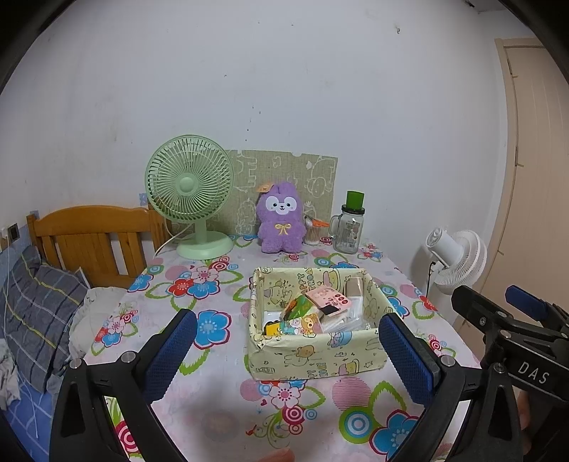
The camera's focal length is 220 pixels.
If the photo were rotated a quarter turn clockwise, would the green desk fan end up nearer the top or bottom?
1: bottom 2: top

2

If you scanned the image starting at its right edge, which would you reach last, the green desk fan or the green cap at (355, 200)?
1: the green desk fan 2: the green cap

1

